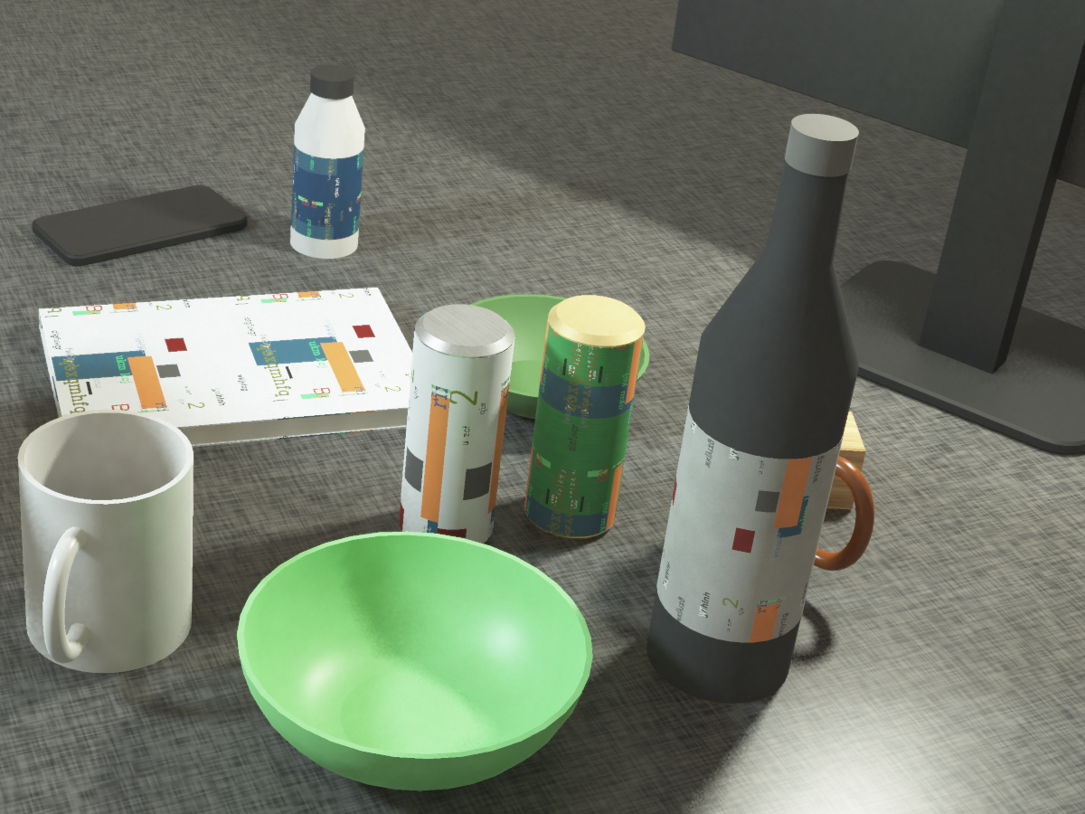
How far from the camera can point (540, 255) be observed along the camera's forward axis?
1.335m

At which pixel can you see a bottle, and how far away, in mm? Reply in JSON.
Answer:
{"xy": [760, 443], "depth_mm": 845}

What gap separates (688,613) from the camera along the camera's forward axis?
90.8 cm

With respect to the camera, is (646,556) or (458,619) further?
(646,556)

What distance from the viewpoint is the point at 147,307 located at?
3.863 ft

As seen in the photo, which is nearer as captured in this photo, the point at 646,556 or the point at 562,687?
the point at 562,687

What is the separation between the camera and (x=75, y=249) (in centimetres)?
124.8

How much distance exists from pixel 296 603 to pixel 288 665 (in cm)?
3.3

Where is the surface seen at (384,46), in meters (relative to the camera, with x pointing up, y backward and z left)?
(0.330, -1.660, 0.144)

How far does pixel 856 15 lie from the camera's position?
3.994 ft

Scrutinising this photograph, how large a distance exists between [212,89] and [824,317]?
845 mm

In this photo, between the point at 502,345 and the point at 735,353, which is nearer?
the point at 735,353

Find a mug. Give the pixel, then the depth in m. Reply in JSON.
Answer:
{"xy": [107, 543], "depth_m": 0.854}

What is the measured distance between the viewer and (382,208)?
137.3 cm

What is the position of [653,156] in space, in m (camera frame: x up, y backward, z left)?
(0.209, -1.513, -0.092)

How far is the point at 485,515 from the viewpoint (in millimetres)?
1003

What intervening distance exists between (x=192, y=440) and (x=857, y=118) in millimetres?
799

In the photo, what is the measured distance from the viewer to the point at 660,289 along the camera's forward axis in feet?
4.293

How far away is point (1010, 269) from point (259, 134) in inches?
24.18
